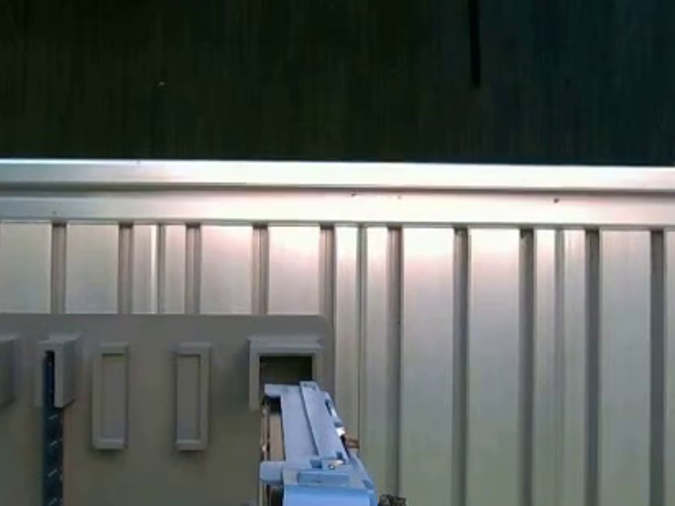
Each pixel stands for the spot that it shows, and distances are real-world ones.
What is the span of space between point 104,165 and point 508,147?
3.255ft

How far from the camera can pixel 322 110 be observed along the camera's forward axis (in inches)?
47.33

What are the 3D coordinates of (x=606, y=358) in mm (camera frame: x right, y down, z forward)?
(160, 63, 402)

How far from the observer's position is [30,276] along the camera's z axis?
0.364 m

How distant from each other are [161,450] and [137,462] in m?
0.016

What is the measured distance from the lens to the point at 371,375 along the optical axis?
0.385m

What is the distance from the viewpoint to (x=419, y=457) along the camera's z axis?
1.267 feet

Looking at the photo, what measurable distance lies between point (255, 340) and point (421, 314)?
10.1 centimetres

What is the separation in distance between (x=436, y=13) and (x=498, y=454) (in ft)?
3.350

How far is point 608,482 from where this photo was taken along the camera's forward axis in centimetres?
39.8

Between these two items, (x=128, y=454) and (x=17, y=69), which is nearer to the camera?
(x=128, y=454)

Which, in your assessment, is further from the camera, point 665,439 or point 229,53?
point 229,53

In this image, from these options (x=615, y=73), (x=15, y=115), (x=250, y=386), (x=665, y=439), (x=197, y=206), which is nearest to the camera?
(x=250, y=386)

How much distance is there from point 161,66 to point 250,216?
0.896 metres

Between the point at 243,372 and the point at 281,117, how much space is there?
88.6cm

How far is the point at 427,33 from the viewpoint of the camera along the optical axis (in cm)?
123.5

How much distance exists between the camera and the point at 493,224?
39.9 cm

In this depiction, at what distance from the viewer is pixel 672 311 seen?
40.8cm

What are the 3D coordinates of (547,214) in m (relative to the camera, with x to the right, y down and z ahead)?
(0.124, -0.023, 0.402)

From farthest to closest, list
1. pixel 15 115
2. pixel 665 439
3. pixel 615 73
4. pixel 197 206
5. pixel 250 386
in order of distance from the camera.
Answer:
pixel 615 73, pixel 15 115, pixel 665 439, pixel 197 206, pixel 250 386

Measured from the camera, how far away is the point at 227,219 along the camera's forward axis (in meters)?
0.379

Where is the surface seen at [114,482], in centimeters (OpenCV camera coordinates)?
(-12.7, 13.0, 35.5)
